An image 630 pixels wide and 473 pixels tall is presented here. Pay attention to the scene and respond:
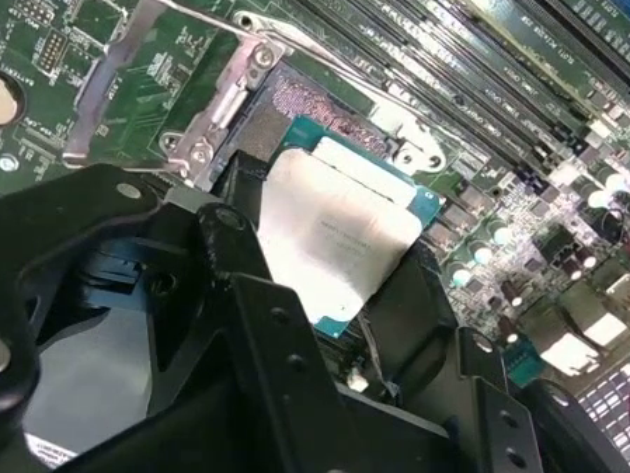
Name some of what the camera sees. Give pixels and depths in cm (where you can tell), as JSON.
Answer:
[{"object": "cpu", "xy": [334, 239], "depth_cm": 15.0}, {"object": "open socket", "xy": [320, 112]}]

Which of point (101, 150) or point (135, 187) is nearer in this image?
point (135, 187)

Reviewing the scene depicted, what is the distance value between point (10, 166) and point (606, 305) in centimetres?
26.7

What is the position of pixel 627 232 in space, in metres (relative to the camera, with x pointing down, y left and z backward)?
(-0.002, -0.139, -0.252)

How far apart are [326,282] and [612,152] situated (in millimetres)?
156

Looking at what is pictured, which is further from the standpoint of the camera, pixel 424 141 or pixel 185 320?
pixel 424 141

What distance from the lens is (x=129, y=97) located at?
220mm

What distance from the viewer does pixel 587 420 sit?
0.112m

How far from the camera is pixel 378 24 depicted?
0.209 metres

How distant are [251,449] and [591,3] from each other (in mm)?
210

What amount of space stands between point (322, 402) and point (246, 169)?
0.080 metres

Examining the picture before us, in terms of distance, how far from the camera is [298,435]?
6.8cm

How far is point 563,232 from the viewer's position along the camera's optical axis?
0.846ft

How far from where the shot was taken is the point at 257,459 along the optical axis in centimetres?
6.9

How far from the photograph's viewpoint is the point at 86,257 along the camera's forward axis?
0.326 ft

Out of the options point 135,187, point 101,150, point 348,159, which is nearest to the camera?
point 135,187

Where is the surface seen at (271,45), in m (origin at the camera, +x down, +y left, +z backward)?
(-0.070, 0.016, -0.207)

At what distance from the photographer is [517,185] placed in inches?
9.70
